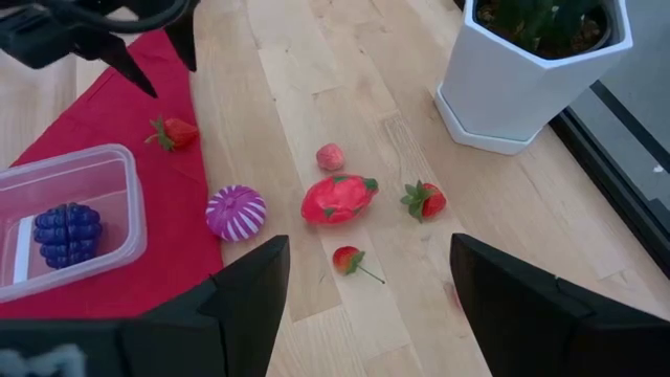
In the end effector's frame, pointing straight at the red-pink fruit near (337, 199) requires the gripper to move down.
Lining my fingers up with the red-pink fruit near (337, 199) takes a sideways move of 1.0 centimeters left.
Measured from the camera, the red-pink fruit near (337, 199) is 31.4 centimeters away.
